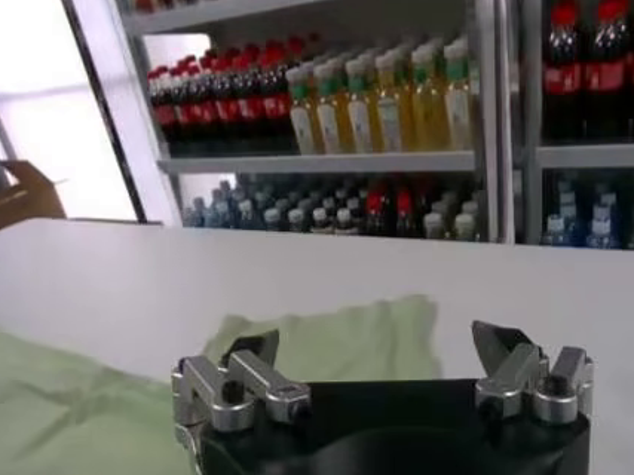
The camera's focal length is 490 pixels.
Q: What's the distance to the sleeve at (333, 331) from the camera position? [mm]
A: 368
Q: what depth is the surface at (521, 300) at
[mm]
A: 352
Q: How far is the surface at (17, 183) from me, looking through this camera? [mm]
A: 2844
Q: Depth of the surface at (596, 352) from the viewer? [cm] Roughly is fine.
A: 29
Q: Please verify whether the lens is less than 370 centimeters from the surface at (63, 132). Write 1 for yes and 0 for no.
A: 1
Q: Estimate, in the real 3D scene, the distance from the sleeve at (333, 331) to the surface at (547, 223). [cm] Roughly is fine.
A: 78
